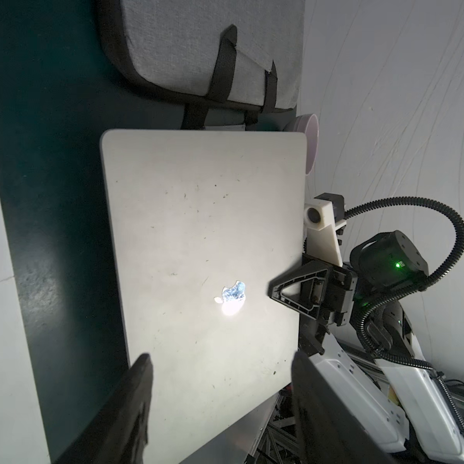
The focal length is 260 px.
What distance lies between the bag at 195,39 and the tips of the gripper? 264 millimetres
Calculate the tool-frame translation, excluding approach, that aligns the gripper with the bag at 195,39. 25 millimetres to the left, 124 millimetres up
